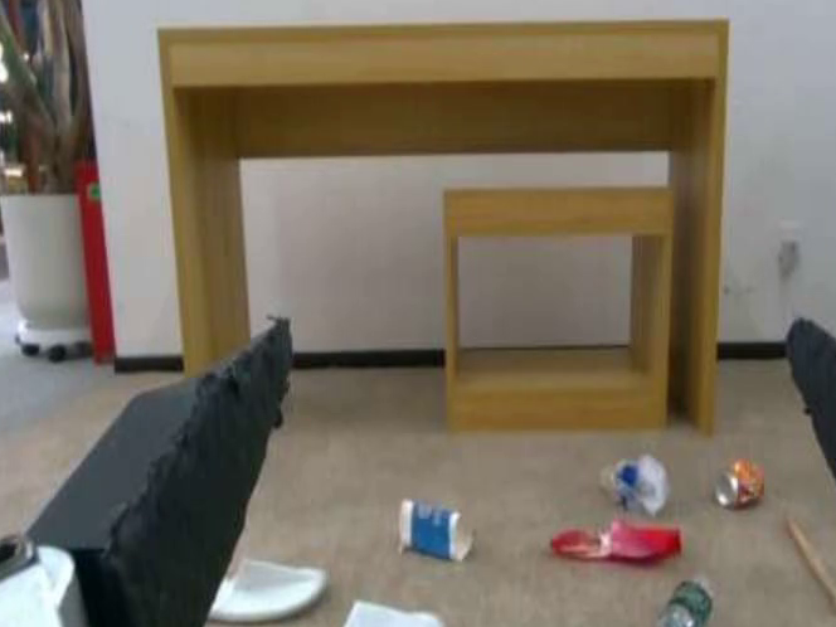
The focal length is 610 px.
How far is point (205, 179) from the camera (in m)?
1.60
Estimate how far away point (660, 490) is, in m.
1.18
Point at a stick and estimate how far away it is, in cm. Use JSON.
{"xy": [808, 553], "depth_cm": 105.5}
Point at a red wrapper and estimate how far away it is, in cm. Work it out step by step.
Position in the image: (620, 544)
Edges: (553, 538), (680, 543)
Size in pixels = √((680 - 553)² + (543 - 538)²) = 127 px
Physical size ≈ 22.0 cm
Distance from the camera = focal length × physical size / size in pixels = 610 × 22.0 / 127 = 105.7 cm
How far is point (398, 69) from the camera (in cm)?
146.1
